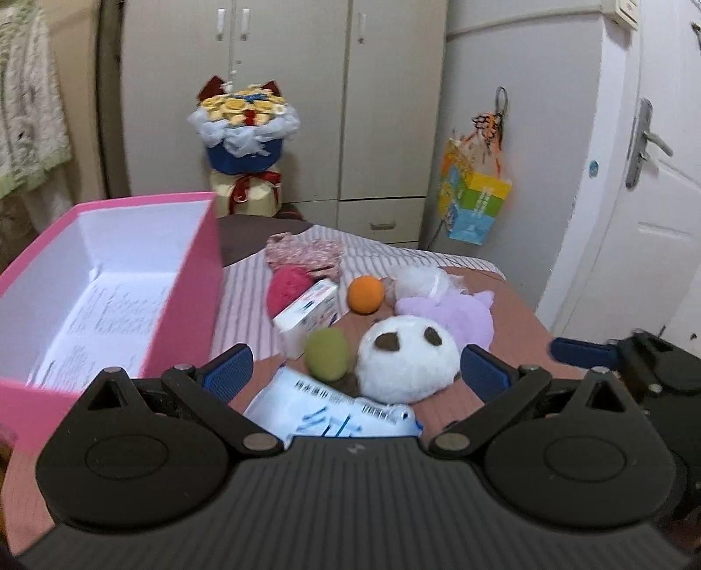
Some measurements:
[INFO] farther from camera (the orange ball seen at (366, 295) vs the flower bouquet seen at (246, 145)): The flower bouquet.
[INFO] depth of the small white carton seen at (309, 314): 29.2 centimeters.
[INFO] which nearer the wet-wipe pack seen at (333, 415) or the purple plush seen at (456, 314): The wet-wipe pack.
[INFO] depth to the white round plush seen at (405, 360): 23.2 centimeters.
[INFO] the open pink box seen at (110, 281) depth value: 34.8 centimeters.
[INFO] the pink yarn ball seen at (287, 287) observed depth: 31.5 centimeters.
